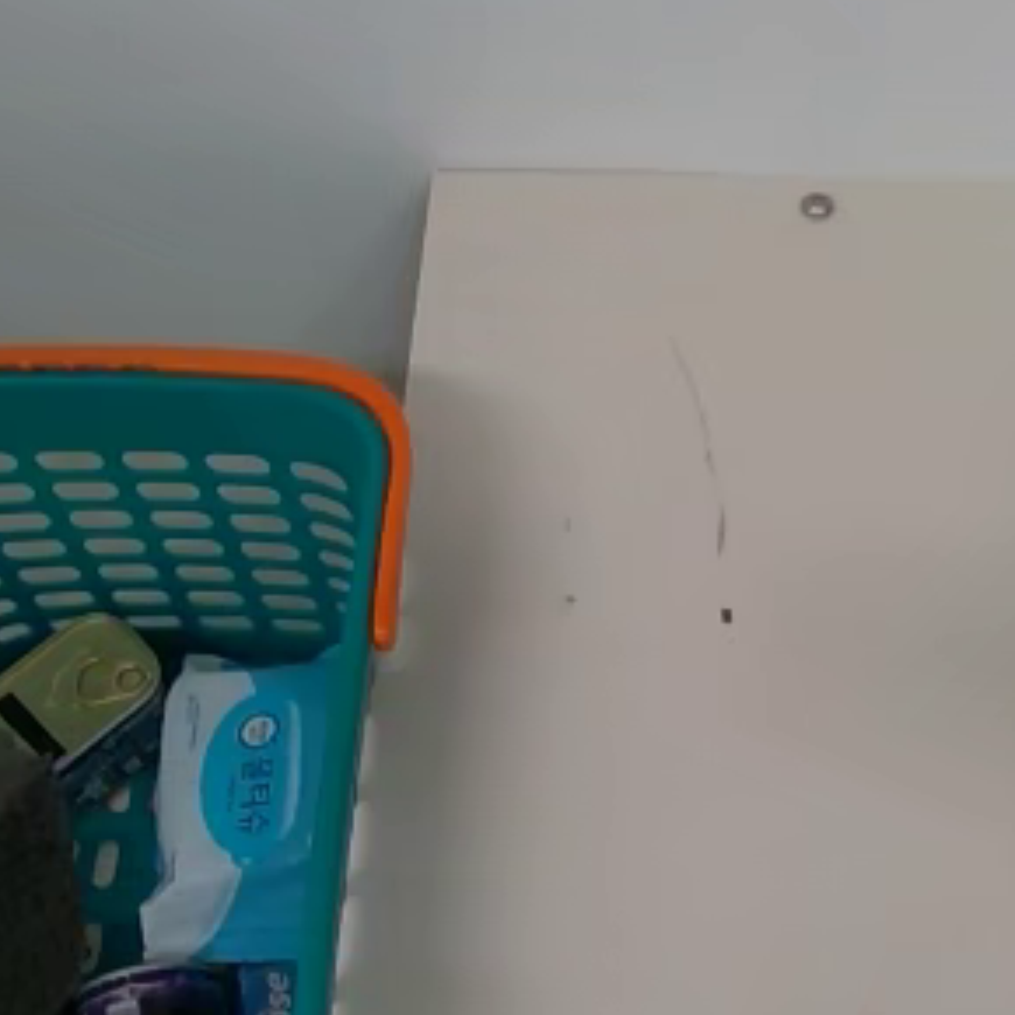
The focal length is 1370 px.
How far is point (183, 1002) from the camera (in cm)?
52.6
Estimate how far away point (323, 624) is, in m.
0.622
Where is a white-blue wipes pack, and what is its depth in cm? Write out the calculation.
Pixel: (246, 726)
Edges: (218, 958), (251, 669)
Size in the image = √((251 - 218)² + (958 - 669)²) = 291 px
Real size ≈ 12.5 cm
Depth = focal length × real size / size in the image = 1370 × 12.5 / 291 = 58.8 cm
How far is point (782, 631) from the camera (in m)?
0.500
